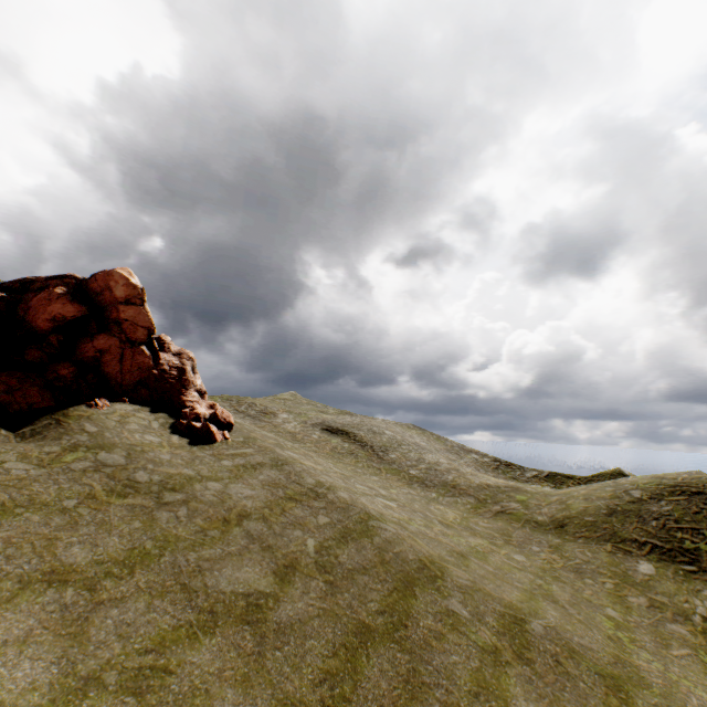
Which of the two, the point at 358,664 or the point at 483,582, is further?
the point at 483,582

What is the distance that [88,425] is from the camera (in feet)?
56.0

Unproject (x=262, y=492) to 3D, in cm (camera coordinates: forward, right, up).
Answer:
(1638, -422, -642)

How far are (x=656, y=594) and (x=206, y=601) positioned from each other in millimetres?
22146

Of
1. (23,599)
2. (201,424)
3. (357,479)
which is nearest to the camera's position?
(23,599)

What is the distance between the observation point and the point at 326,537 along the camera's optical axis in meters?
14.4

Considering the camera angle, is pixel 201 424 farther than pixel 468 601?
Yes

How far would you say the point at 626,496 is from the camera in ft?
85.4

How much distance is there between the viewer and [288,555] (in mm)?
13008

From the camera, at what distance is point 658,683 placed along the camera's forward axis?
39.6 ft

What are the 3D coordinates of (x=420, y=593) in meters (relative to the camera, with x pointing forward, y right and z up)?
(12.59, 2.38, -8.56)

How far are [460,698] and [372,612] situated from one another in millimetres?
3116

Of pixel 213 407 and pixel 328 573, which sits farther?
pixel 213 407

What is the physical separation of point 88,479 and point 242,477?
19.9 feet

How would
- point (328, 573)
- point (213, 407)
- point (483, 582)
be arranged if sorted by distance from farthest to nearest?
point (213, 407) → point (483, 582) → point (328, 573)

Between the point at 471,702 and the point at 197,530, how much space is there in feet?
32.4

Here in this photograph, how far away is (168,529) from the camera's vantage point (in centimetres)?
1249

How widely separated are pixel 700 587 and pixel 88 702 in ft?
87.3

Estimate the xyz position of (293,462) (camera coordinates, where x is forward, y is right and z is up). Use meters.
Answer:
(20.30, -3.46, -6.25)

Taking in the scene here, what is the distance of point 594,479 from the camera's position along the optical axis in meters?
46.7

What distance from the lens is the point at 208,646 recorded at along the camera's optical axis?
29.8 feet

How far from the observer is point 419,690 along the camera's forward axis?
932 centimetres

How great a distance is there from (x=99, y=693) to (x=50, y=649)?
5.17 feet
